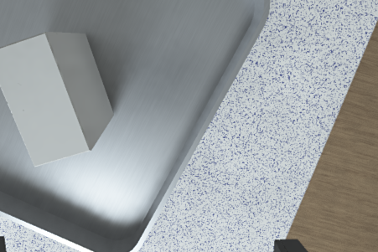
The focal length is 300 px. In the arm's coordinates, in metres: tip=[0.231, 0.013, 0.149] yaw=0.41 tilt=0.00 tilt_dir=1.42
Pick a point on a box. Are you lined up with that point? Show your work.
Box: at (53, 93)
Where the gripper would land: (152, 128)
Offset right in the image ≈ -0.052 m
Offset up in the image ≈ 0.046 m
Image right, in the arm's axes = (cos(yaw), sin(yaw)) = (cos(0.41), sin(0.41)) = (0.917, 0.399)
Image up, in the arm's axes = (-sin(yaw), cos(yaw)) = (-0.399, 0.917)
Move = offset right × image right + offset up × image up = -0.052 × (0.917, 0.399) + 0.046 × (-0.399, 0.917) = (-0.066, 0.021) m
Target = tip + move = (0.231, 0.013) + (-0.066, 0.021) = (0.165, 0.034) m
Distance to move = √((-0.066)² + 0.021²) = 0.069 m
Lined up (within 0.02 m)? 0.069 ≥ 0.02, so no
